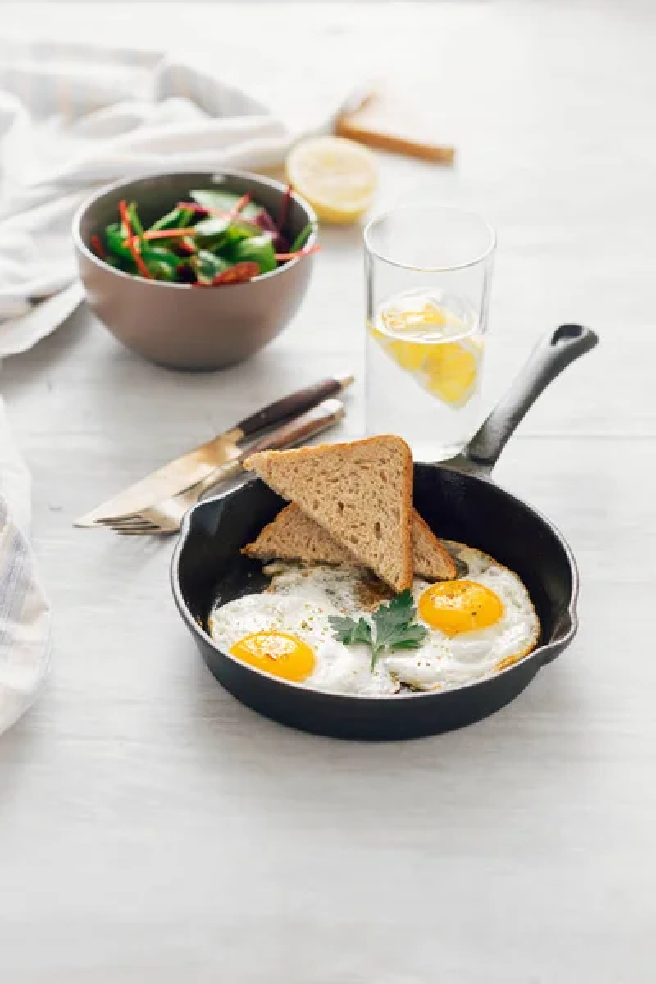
Can you tell how far the drinking glass near 427,323 is from the camera? Answer: ~116.3 centimeters
Can you tell how far the brown ceramic bowl near 182,304 is from the camera? Answer: ~122.9 centimeters
Can you tell how far the knife near 212,451 is from the camera? Answer: ~119.1 centimeters
Can you tell how far the cast iron skillet near 450,519 is from the camera? Answer: ~111.3 centimeters
Can you tell how far the fork near 233,468 is from the camera? Answer: ~117.8 centimeters
